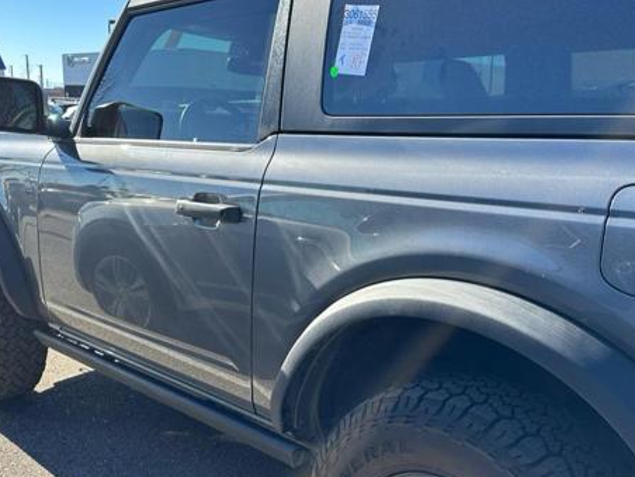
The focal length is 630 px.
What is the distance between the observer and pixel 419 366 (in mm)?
1667

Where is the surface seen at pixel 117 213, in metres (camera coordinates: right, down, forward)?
(-0.73, -0.09, 2.32)

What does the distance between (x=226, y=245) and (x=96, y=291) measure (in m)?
0.87

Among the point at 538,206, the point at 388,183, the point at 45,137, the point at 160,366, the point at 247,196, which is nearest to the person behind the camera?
the point at 538,206

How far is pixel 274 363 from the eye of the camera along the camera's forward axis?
1881 mm

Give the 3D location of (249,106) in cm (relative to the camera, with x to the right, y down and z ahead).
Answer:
(-23, -45, 211)

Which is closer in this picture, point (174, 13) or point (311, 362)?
point (311, 362)

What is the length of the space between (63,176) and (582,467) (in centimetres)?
218

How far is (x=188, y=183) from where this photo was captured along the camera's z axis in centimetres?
207

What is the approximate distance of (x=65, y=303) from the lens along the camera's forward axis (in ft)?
9.03

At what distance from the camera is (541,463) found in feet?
4.30

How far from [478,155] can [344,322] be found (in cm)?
53

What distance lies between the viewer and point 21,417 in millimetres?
3281

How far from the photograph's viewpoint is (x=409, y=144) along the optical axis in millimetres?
1617

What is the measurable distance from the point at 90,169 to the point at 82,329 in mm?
703

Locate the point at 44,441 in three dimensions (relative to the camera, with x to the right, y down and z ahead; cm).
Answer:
(-129, 96, 306)

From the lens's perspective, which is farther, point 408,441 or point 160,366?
point 160,366

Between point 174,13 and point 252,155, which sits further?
point 174,13

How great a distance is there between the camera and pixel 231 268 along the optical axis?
1927 mm

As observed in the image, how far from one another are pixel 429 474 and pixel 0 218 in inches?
96.2

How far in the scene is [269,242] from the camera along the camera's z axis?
1.81m

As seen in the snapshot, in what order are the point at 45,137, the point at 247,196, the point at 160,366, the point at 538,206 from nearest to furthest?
the point at 538,206 → the point at 247,196 → the point at 160,366 → the point at 45,137

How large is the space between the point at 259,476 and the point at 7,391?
139 centimetres
